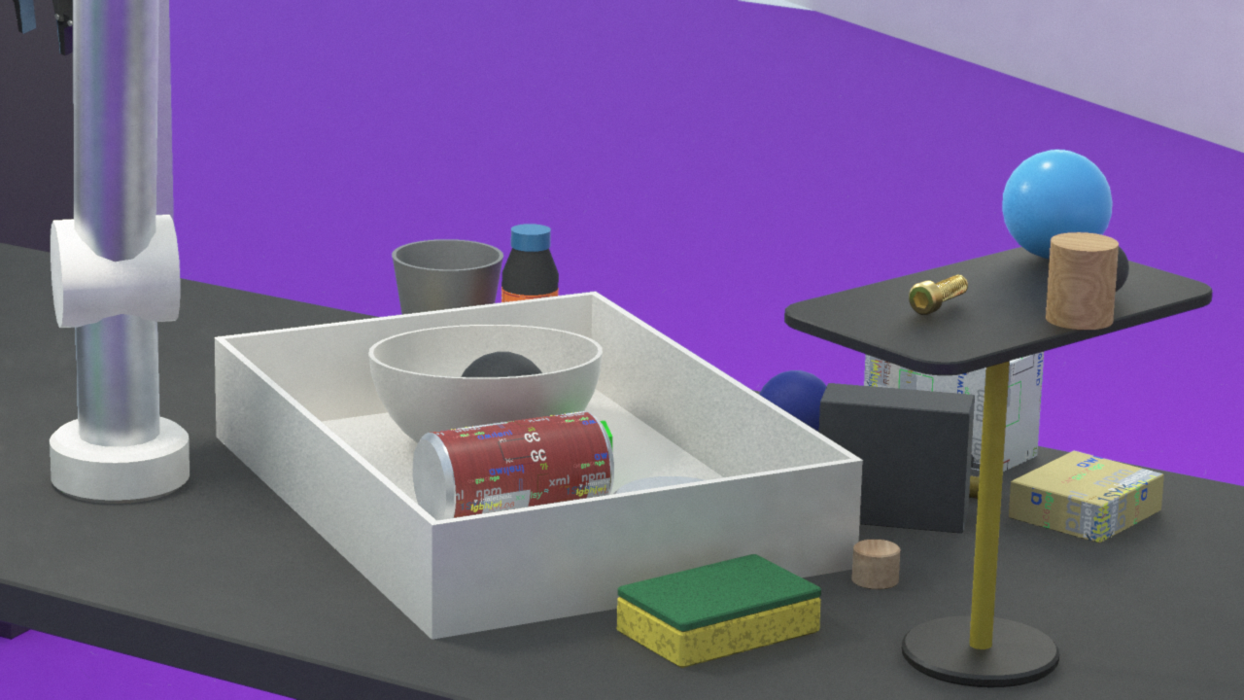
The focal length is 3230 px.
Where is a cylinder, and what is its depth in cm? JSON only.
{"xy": [876, 564], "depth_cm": 206.2}
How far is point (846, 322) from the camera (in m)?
1.847
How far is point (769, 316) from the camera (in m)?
5.024
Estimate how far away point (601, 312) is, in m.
2.403
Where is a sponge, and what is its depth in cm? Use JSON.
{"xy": [718, 610], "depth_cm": 195.3}
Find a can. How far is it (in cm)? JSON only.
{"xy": [512, 465], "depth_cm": 212.4}
